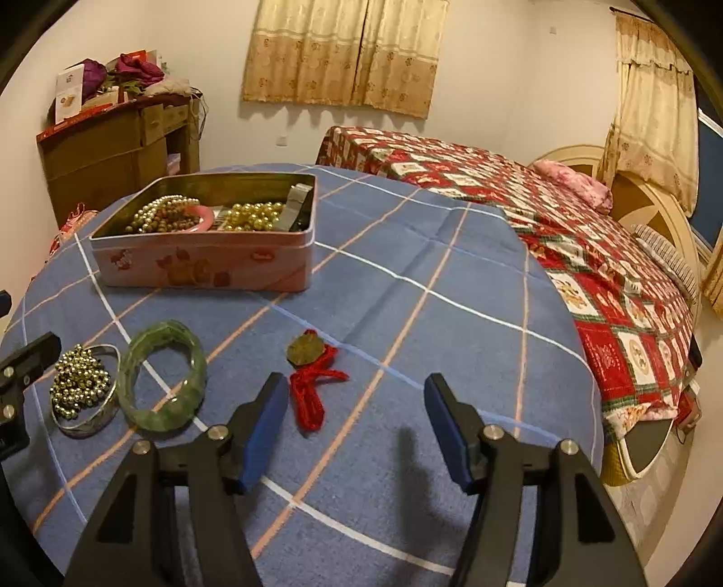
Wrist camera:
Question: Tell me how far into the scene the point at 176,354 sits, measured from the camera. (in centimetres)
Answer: 14.8 cm

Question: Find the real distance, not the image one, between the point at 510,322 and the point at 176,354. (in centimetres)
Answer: 25.4 cm

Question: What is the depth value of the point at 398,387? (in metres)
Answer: 0.157 m

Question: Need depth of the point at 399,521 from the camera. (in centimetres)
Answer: 9.7 cm

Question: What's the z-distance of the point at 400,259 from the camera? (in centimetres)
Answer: 26.2 cm

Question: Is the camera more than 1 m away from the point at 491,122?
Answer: Yes

